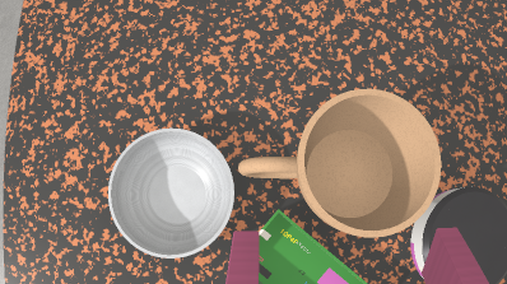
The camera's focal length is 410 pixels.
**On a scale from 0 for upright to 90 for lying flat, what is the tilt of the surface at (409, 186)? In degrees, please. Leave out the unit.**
7

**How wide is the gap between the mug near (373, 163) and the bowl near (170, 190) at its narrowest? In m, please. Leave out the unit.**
0.008

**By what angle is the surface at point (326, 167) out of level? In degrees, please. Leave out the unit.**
0

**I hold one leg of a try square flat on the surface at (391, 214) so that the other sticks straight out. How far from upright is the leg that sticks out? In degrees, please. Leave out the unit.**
84

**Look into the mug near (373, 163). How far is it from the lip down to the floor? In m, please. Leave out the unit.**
0.071

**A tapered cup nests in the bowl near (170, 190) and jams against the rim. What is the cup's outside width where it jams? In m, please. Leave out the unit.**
0.090

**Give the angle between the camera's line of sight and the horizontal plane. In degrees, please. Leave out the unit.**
80

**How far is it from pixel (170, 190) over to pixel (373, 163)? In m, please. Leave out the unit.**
0.162

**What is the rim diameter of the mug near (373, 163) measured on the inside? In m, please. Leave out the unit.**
0.084

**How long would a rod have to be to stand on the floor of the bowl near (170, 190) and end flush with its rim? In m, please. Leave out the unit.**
0.029

